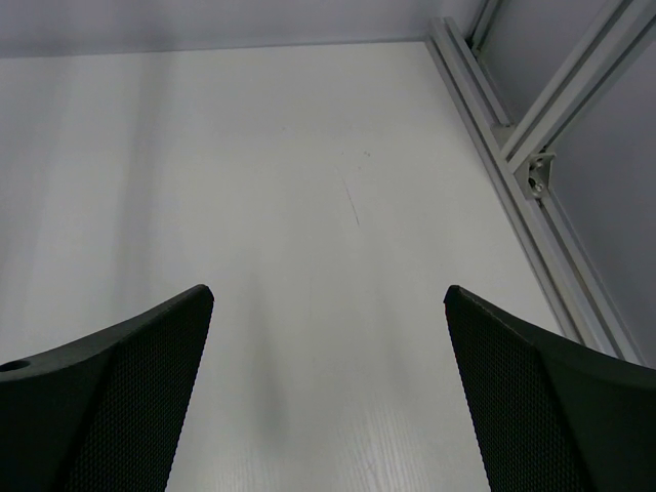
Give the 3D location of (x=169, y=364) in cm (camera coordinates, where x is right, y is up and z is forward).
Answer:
(-4.7, -3.3, 11.5)

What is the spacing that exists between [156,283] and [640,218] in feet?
1.762

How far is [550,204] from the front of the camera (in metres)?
0.486

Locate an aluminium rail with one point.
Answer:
[533,144]

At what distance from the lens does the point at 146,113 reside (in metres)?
0.539

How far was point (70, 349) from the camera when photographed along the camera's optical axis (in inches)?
3.50

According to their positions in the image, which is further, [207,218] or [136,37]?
[136,37]

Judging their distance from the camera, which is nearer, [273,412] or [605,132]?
[273,412]

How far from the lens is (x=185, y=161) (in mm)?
508

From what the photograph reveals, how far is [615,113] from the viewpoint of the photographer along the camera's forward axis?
17.92 inches

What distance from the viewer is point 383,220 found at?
0.496m

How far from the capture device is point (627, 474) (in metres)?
0.063

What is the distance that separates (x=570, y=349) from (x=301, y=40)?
0.662 metres

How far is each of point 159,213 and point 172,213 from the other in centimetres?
1.5

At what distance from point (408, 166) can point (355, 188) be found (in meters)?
0.084

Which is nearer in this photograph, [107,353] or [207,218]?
[107,353]

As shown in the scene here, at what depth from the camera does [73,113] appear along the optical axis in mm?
527

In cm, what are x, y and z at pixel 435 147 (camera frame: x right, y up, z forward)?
(14.4, 14.2, 56.2)
